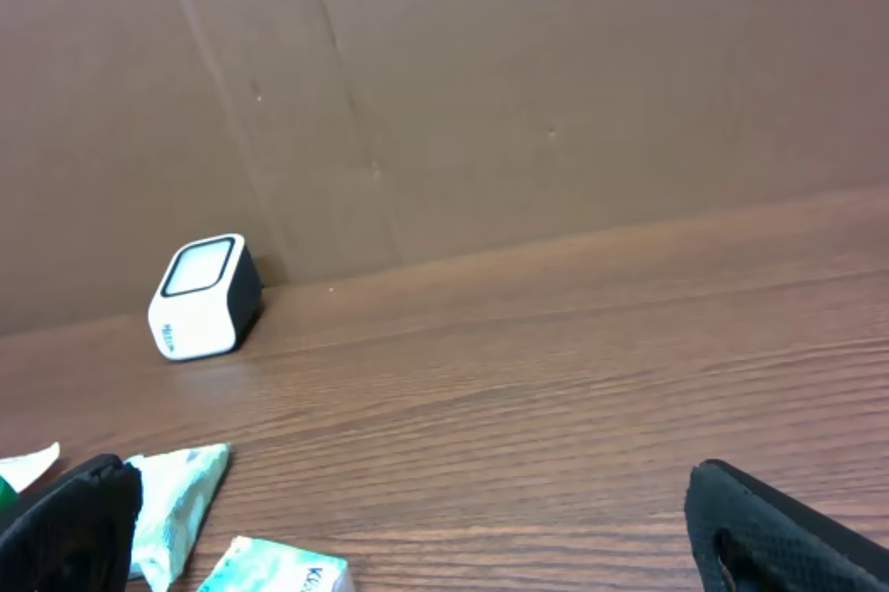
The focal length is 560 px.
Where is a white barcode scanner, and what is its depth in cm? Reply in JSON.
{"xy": [207, 302], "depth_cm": 54.8}
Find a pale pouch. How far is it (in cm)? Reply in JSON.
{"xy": [180, 473], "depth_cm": 37.6}
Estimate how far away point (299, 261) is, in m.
0.685
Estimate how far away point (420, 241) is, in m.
0.646
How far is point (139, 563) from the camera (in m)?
0.305
